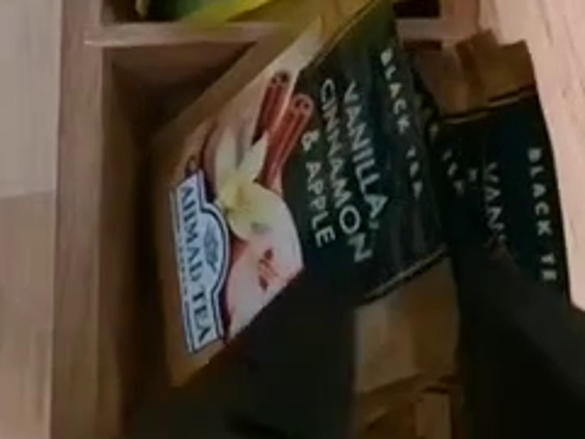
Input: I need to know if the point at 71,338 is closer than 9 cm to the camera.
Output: no
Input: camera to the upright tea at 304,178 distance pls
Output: Estimated at 12.8 cm.
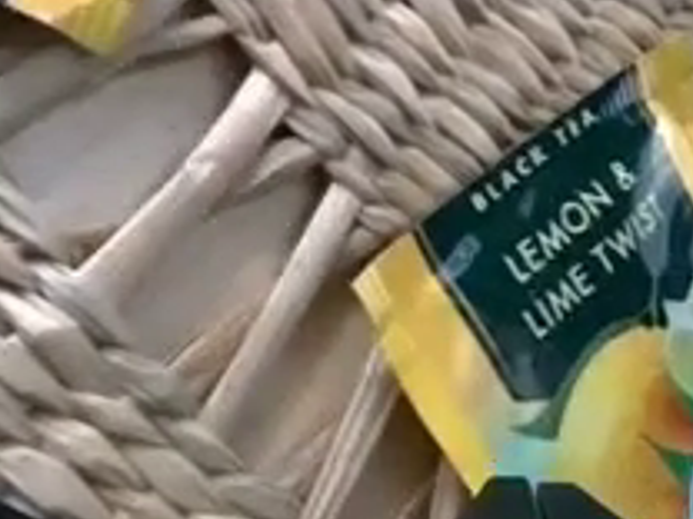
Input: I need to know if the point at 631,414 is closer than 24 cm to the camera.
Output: yes
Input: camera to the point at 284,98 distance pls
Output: Estimated at 12.6 cm.
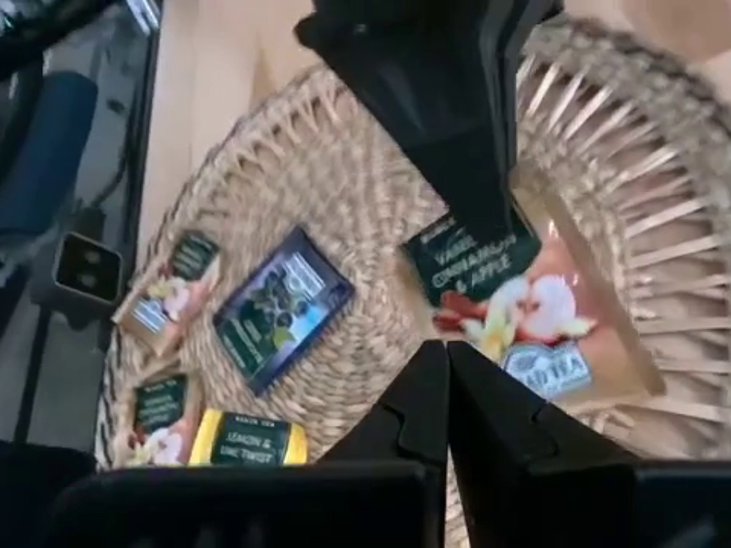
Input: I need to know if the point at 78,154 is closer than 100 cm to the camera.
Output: no
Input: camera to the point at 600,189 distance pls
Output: Estimated at 21.9 cm.
